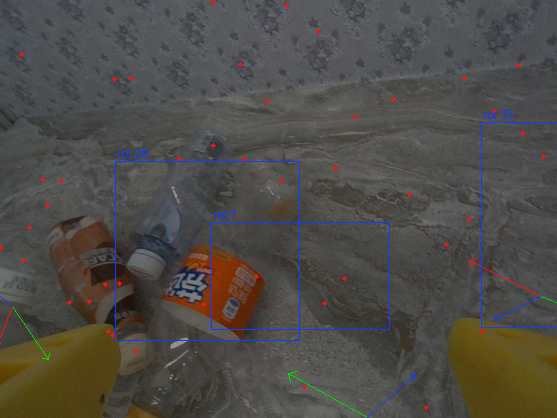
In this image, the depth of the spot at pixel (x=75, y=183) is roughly 48.6 cm.
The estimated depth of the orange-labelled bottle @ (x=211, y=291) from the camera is 24.3 cm.
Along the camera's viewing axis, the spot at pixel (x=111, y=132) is 55.4 cm out.
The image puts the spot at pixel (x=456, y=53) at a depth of 44.8 cm.
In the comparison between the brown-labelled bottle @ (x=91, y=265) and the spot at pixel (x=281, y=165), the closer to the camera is the brown-labelled bottle @ (x=91, y=265).
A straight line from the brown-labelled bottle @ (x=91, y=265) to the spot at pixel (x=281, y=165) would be 22.6 cm long.
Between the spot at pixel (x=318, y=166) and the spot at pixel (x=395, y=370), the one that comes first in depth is the spot at pixel (x=395, y=370).
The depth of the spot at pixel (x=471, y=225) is 30.1 cm.
